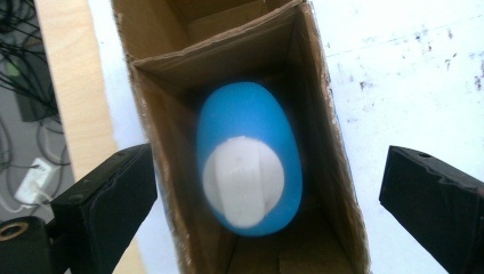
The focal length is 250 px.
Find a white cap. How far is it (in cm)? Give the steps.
Position in the image: (242, 169)
Opposite edges: (214, 208), (272, 150)
Apparent size = √((272 - 214)² + (208 - 150)²) = 82 px
True size ≈ 3.1 cm
Depth = focal length · true size / apparent size = 250 · 3.1 / 82 = 9.5 cm
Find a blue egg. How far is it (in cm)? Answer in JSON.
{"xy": [248, 155], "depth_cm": 9.0}
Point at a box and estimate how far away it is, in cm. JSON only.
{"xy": [202, 45], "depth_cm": 13.1}
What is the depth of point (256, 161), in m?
0.09
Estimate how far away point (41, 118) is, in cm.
99.9
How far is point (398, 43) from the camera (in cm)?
26.9
